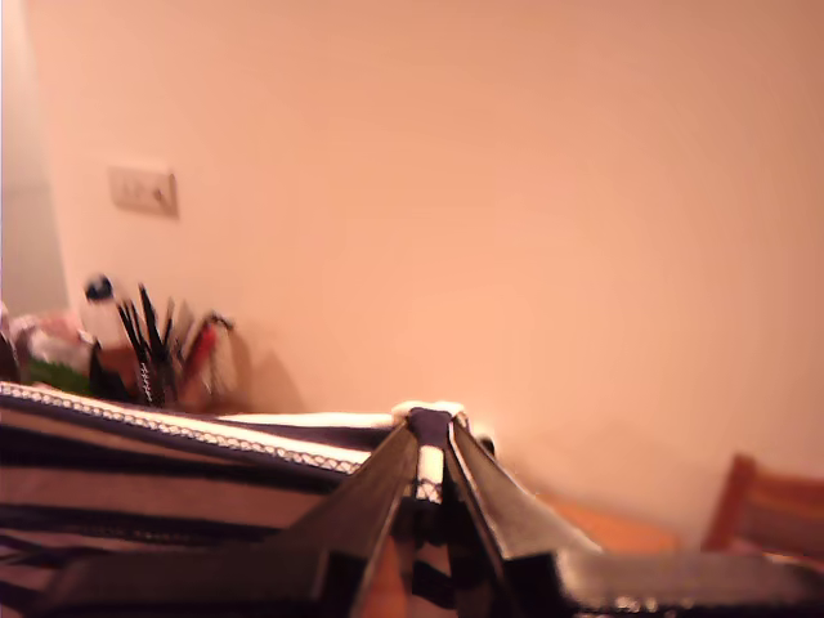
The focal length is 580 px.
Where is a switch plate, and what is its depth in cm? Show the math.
Pixel: (143, 189)
Opposite edges: (141, 213), (146, 169)
Apparent size = √((146 - 141)² + (213 - 169)²) = 44 px
Actual size ≈ 8.6 cm
Depth = focal length · actual size / apparent size = 580 · 8.6 / 44 = 113.4 cm
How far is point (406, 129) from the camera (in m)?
0.895
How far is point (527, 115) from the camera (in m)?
0.824
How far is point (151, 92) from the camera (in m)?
1.044
